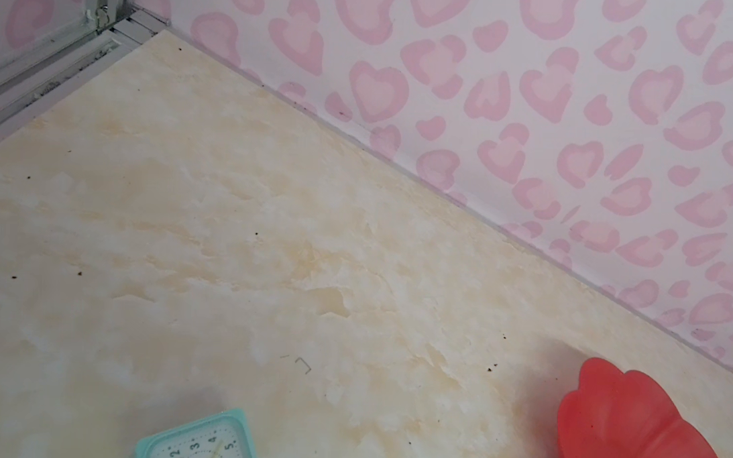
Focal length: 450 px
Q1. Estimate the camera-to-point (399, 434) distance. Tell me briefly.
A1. Maybe 36.0cm.

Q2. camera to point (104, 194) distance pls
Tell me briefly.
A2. It's about 38.3cm away.

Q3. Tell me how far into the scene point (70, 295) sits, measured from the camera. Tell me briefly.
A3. Estimated at 32.7cm.

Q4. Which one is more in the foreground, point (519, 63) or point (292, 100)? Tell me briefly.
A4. Pretty sure it's point (519, 63).

